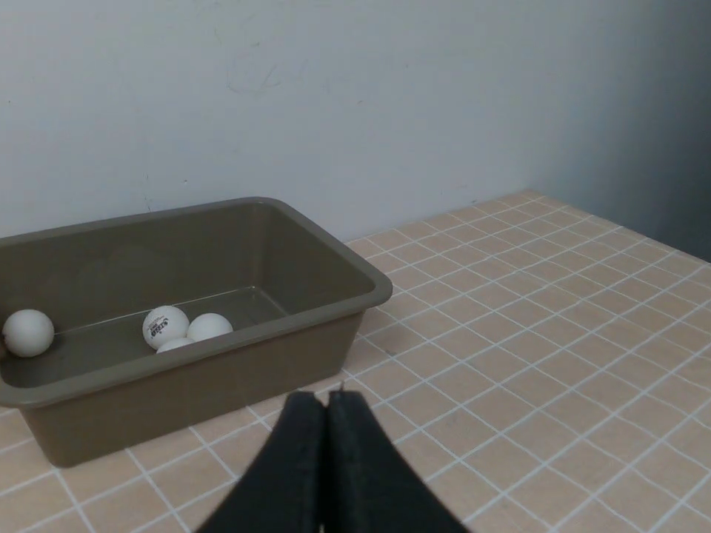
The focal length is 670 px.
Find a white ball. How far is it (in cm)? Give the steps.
Location: (29, 328)
Edge pixels: (28, 309), (28, 357)
Size in the image = 357 - 309 = 48 px
Real size ~ 3.9 cm
Distance = focal length * real size / size in the image = 670 * 3.9 / 48 = 54.4 cm
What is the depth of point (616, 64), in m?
0.965
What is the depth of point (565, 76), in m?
0.911
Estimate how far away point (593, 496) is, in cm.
47.8
